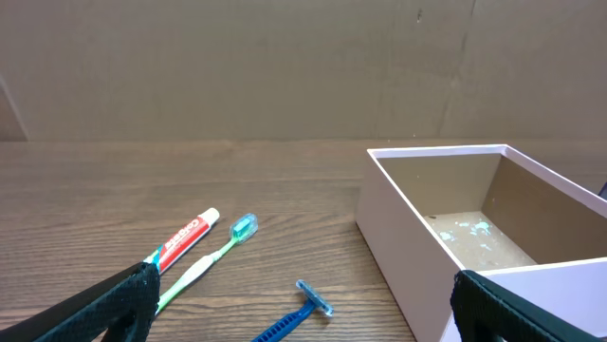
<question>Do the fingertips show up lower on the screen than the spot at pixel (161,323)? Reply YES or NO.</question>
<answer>NO</answer>
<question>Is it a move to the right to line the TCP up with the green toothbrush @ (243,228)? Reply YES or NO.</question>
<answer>NO</answer>
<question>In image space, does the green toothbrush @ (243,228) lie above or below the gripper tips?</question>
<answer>above</answer>
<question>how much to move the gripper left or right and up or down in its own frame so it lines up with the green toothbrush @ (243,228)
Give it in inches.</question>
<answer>2.8 inches left, then 5.5 inches down</answer>
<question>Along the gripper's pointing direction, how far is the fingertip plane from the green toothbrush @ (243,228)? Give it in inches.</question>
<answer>around 8.5 inches</answer>
